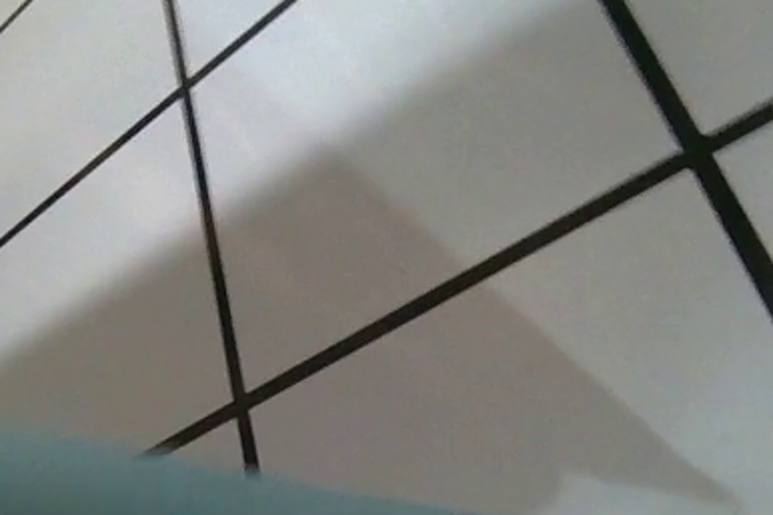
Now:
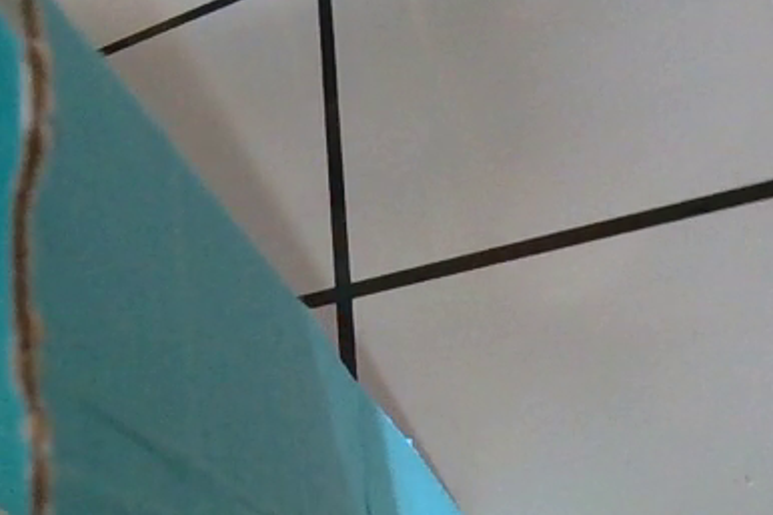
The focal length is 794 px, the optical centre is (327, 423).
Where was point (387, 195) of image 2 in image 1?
[267, 295]
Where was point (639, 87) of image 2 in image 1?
[482, 121]
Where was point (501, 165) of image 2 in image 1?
[365, 237]
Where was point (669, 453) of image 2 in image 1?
[581, 509]
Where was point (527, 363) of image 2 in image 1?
[421, 439]
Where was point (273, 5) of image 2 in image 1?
[150, 140]
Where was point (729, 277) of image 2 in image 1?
[607, 295]
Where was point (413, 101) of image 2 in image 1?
[278, 196]
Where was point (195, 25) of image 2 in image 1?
[89, 178]
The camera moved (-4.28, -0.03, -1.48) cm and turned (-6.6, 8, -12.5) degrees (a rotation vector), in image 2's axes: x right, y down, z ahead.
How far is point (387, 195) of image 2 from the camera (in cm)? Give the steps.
In image 1: (267, 295)
Lens distortion: small
Corrected for the turn = (267, 295) rotated by (6.6, -8, 12.5) degrees = (192, 173)
Parallax in x = 192 - 387 = -195 px
Pixels from centre = 192 - 327 = -135 px
Depth = (focal length * move right - pixels from centre * move ahead) / parallax = (794 * (-4.28) - (-135) * (-1.48)) / (-195) = (-3398.32 - 199.8) / (-195) = -3598.12 / (-195) = 18.5 cm
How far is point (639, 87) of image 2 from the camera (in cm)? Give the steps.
In image 1: (482, 121)
Lens distortion: small
Corrected for the turn = (482, 121) rotated by (6.6, -8, 12.5) degrees = (448, 51)
Parallax in x = 448 - 639 = -191 px
Pixels from centre = 448 - 327 = 121 px
Depth = (focal length * move right - pixels from centre * move ahead) / parallax = (794 * (-4.28) - 121 * (-1.48)) / (-191) = (-3398.32 - (-179.08)) / (-191) = -3219.24 / (-191) = 16.9 cm
